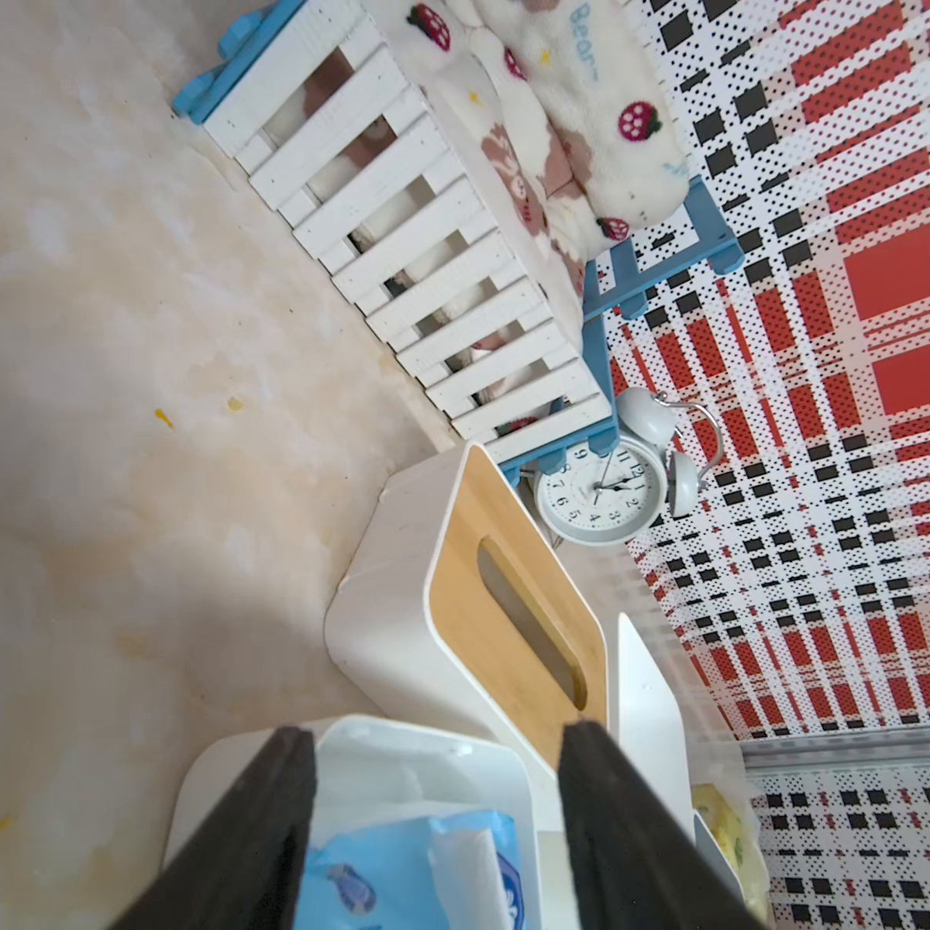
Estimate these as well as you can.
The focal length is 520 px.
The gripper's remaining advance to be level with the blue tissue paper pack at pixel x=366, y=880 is 1.7 cm.
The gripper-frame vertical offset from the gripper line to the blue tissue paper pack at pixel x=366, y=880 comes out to 7.3 cm down.
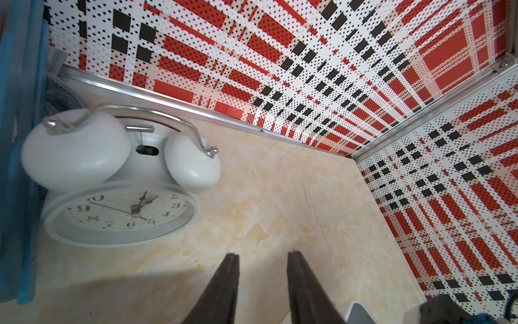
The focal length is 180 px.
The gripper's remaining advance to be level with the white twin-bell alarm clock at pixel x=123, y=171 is 4.0 cm.
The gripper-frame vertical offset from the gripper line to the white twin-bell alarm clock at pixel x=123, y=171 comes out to 2.9 cm up.
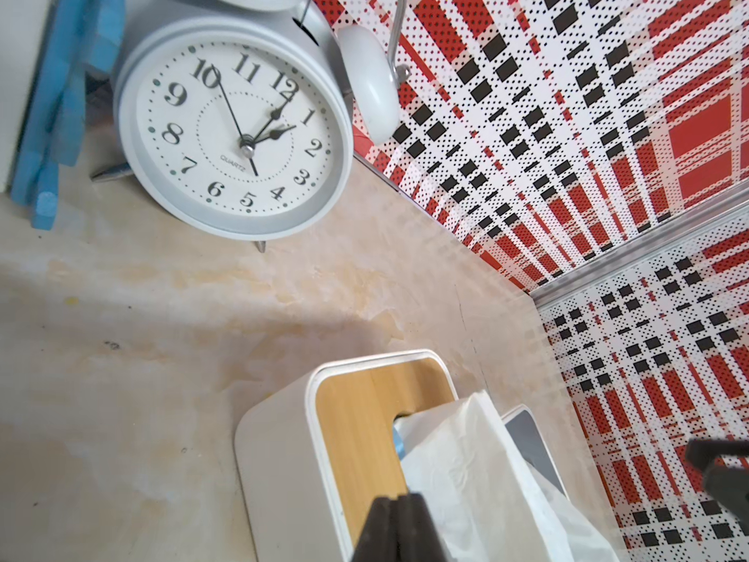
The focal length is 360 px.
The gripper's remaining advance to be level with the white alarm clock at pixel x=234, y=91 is 12.0 cm.
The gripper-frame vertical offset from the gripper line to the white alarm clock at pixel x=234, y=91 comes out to 9.9 cm up.
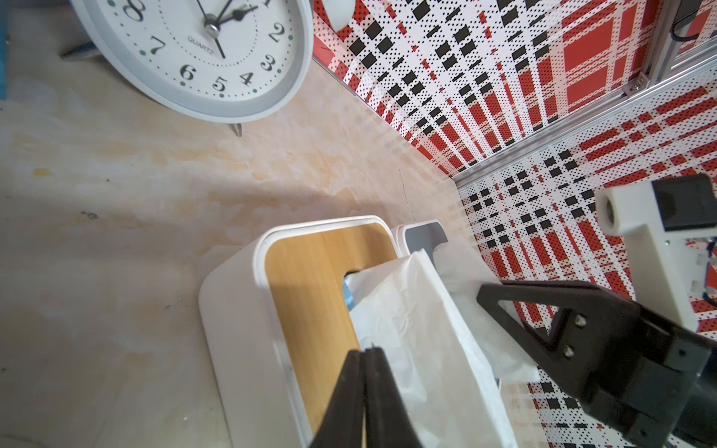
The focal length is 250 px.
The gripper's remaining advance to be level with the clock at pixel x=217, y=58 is 10.7 cm.
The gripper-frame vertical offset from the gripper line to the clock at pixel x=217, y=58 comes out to 10.1 cm up.
